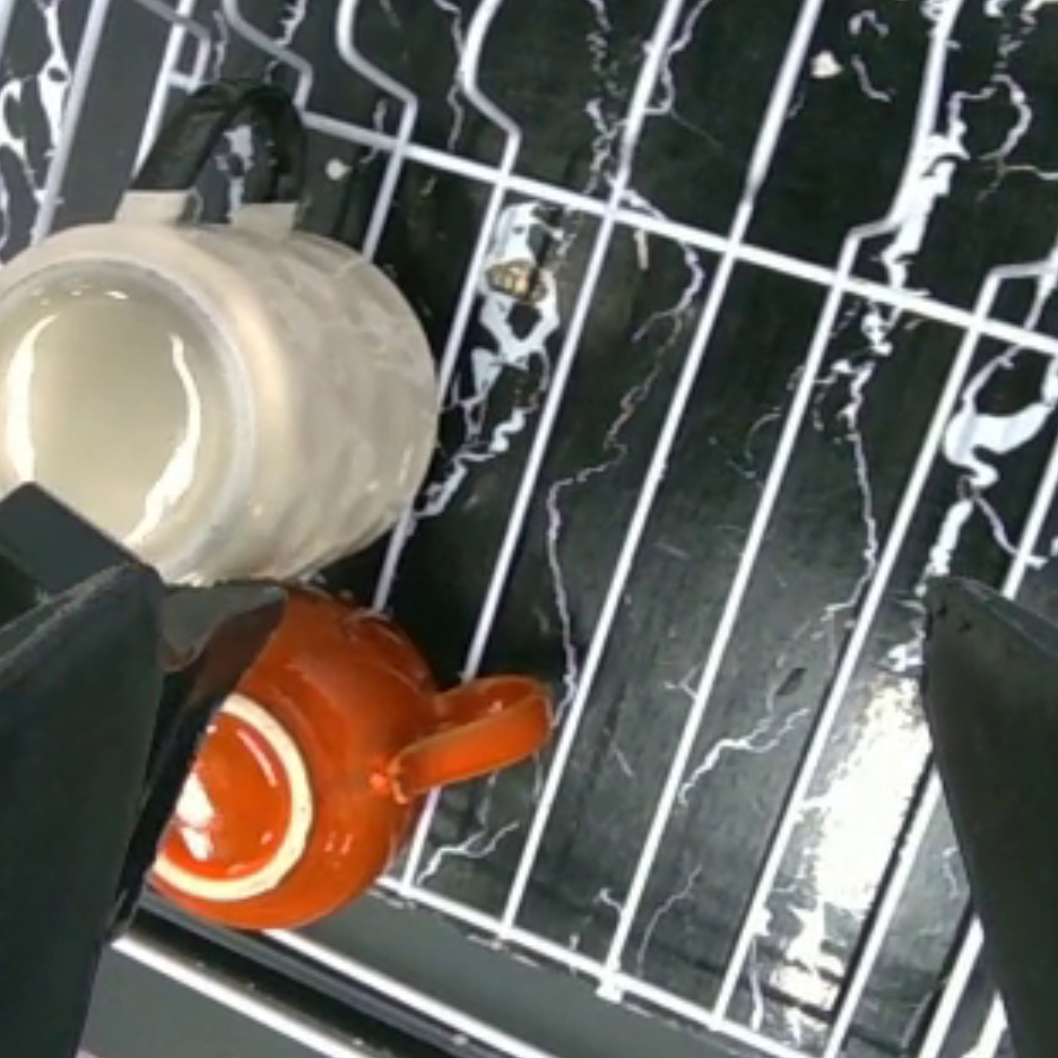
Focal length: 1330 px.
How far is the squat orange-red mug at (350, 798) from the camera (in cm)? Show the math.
Actual size ≈ 7.0 cm
Edges: (298, 924), (413, 648)
Size in the image = sqrt((413 - 298)^2 + (924 - 648)^2) = 299 px
Depth = focal length * actual size / size in the image = 1330 * 7.0 / 299 = 31.1 cm
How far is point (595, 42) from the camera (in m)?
0.351
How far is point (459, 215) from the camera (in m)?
0.365
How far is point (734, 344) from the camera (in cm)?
34.6
